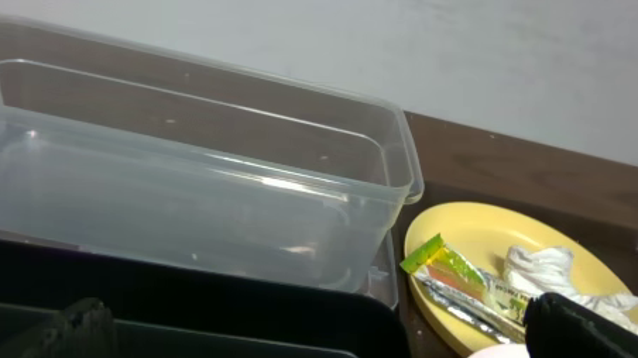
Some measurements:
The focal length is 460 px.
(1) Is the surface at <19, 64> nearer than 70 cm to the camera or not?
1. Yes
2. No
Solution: 1
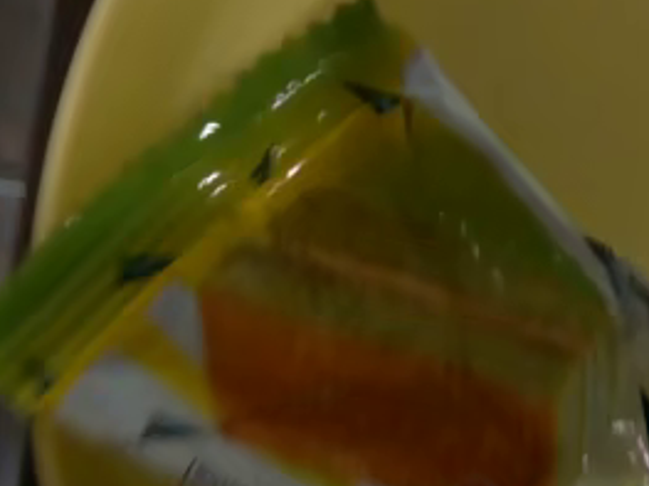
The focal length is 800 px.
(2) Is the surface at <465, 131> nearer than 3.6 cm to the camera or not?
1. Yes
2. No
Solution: 2
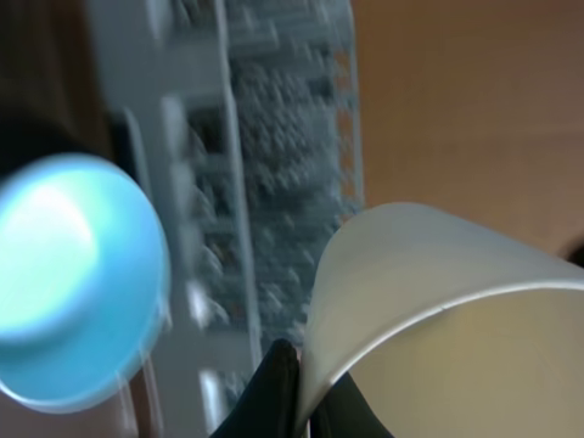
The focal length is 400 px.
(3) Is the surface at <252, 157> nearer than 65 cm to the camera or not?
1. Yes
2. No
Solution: 1
